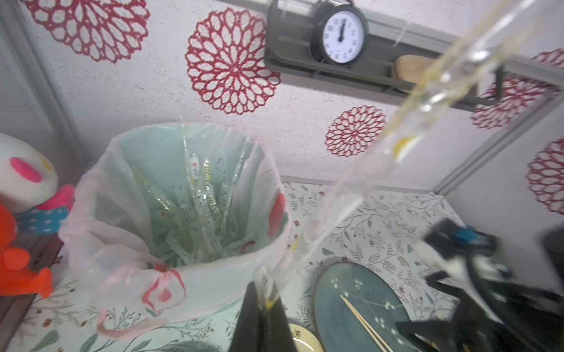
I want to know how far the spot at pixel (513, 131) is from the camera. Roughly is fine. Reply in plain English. It's 69 centimeters away.
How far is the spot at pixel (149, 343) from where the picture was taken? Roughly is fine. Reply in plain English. The depth is 33 centimeters.
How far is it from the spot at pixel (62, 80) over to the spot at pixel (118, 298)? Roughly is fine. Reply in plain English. Roughly 48 centimeters in a straight line.
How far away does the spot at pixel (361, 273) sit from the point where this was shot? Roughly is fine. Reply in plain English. The camera is 50 centimeters from the spot at pixel (361, 273).
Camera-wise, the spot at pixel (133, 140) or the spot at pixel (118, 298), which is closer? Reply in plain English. The closer one is the spot at pixel (118, 298).
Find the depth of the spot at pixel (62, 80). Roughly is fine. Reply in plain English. I'd estimate 39 centimeters.
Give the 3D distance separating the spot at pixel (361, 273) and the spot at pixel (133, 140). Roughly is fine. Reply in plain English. They're about 51 centimeters apart.
